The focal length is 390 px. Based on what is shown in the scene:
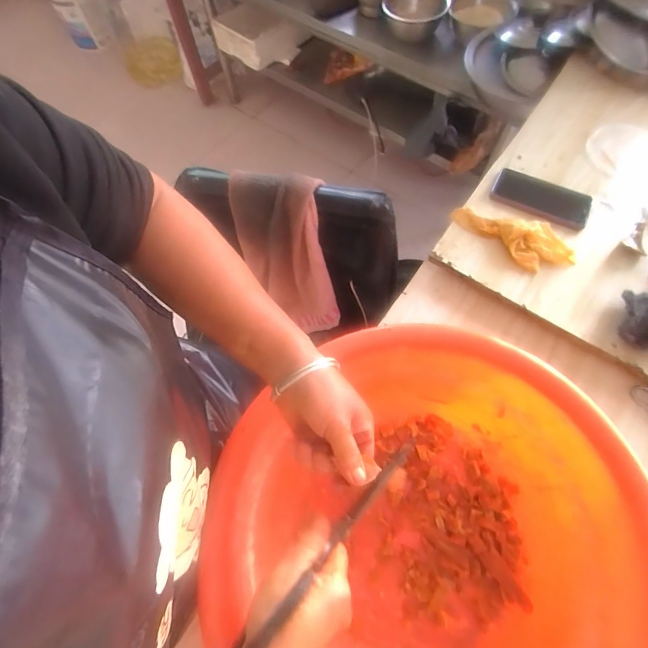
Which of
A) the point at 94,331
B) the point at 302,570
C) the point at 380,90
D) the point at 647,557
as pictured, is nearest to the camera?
the point at 94,331

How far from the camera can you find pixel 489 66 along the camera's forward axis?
1.003 meters

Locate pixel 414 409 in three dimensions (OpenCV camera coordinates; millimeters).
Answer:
(128, 121, 557)

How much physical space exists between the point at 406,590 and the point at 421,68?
4.321 ft

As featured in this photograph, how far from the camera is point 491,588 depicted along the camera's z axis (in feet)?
1.584

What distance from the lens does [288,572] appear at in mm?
302

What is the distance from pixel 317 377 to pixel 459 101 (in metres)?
1.171

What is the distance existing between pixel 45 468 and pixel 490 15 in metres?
1.608

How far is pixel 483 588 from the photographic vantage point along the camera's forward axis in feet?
1.591

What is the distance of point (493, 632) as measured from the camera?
0.457 metres

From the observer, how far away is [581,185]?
28.59 inches

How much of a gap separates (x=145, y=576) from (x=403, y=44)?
1486mm

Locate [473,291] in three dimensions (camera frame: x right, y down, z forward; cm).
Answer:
(24.8, -5.4, 65.2)

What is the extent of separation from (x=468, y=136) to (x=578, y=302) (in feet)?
2.725

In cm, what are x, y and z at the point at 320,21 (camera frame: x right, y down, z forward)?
(-1.3, -102.2, 132.7)

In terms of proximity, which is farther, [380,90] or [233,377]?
[380,90]

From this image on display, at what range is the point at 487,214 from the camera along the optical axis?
69.4 cm

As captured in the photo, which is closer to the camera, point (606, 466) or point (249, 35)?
point (606, 466)

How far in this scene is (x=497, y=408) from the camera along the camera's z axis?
1.610 ft

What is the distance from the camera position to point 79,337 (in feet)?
0.627

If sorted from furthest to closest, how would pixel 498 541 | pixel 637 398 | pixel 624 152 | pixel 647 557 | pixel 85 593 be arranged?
pixel 624 152
pixel 637 398
pixel 498 541
pixel 647 557
pixel 85 593

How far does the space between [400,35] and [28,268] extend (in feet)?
4.630
